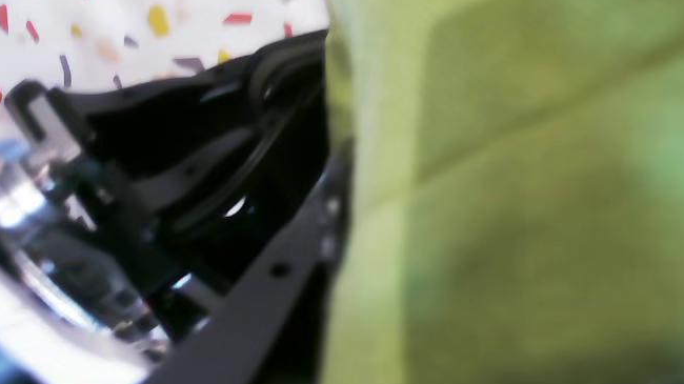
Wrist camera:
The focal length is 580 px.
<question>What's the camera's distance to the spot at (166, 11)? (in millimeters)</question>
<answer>Close to 238 mm.</answer>
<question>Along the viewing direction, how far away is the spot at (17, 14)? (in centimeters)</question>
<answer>28.6 cm or so.</answer>
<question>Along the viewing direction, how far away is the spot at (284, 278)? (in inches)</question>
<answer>3.3 in from the camera.</answer>
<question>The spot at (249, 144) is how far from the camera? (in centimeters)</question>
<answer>That's 15.8 cm.</answer>
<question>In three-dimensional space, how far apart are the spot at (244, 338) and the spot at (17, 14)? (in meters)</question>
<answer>Looks like 0.271 m.</answer>
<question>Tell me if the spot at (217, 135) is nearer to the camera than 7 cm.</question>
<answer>no</answer>
